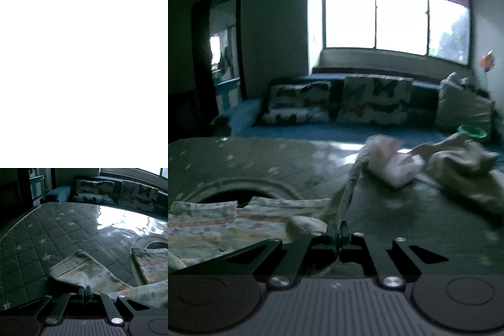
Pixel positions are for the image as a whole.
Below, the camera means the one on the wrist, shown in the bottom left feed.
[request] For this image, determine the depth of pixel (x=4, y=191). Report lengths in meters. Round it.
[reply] 1.81 m.
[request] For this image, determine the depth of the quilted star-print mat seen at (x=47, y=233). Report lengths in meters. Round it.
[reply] 0.34 m.
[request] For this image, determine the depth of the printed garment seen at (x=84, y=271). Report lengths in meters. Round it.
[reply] 0.21 m.
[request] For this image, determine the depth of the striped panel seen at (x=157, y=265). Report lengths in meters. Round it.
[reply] 0.26 m.
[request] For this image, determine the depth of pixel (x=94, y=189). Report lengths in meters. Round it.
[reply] 1.49 m.
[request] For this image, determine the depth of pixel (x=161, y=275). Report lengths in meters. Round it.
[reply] 0.23 m.
